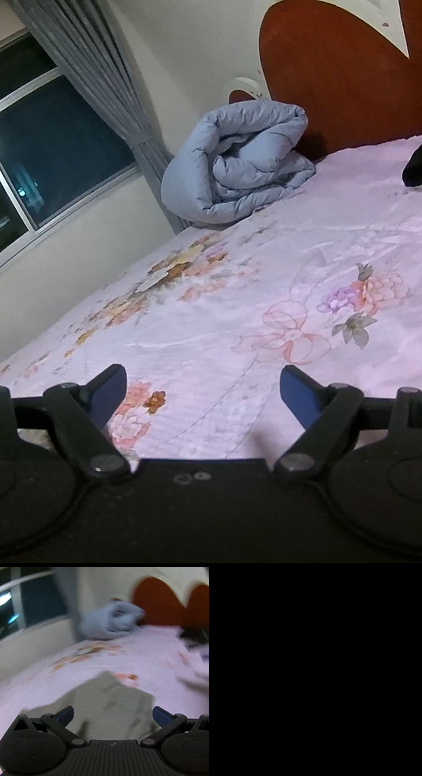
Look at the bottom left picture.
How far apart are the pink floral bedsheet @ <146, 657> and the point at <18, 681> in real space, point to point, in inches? Approximately 37.3 in.
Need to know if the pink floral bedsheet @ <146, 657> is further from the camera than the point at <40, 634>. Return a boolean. false
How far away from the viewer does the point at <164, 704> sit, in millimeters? It's 269 mm away.
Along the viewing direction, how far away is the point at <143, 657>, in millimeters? Its depth is about 557 mm.
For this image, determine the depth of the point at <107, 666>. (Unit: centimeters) Maybe 56.0 cm.
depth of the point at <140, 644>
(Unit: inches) Looks like 30.0 in.
